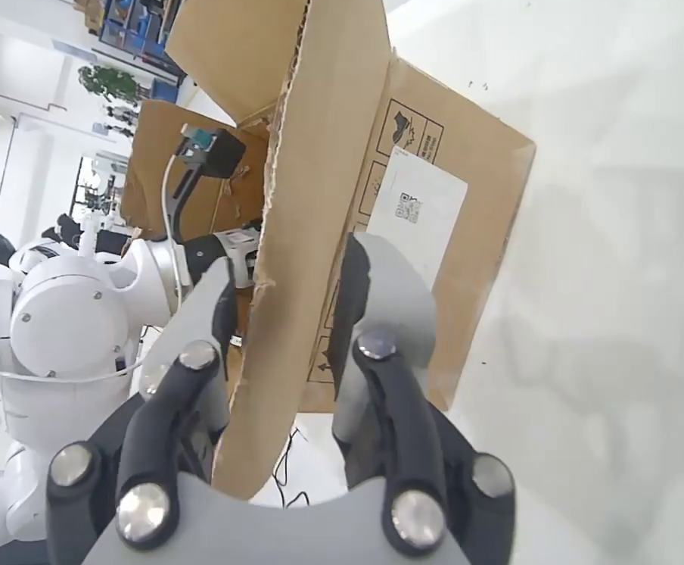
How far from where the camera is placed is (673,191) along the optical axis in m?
0.23

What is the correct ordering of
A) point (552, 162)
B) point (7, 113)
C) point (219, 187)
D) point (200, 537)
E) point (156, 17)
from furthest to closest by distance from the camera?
1. point (7, 113)
2. point (156, 17)
3. point (219, 187)
4. point (552, 162)
5. point (200, 537)

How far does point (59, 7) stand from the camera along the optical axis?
15.306 feet

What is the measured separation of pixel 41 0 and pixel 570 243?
7.70 m

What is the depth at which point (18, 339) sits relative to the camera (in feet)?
0.71

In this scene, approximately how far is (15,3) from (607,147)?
7785 mm

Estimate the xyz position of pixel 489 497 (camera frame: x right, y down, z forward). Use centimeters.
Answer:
(2.6, 3.9, 6.9)

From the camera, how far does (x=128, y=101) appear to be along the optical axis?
6.13m

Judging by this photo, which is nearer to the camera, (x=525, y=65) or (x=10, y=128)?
(x=525, y=65)

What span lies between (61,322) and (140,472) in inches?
9.26

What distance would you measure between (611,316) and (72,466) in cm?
28.8

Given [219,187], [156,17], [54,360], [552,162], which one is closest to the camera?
[54,360]

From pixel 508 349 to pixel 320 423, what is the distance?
269 millimetres

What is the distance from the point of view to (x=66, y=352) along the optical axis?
9.24 inches

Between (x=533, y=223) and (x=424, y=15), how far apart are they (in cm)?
29.8

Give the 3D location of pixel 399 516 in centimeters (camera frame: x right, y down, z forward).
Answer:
(0.9, 3.8, 6.0)

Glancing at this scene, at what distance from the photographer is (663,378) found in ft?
0.73

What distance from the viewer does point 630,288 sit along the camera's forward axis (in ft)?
0.79

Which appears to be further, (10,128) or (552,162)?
(10,128)

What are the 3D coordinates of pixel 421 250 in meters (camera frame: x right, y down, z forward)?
(0.050, -0.021, 0.247)

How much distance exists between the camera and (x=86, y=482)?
6.0 cm

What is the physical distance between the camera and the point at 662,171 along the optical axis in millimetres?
232

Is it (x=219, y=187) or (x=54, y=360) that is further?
(x=219, y=187)
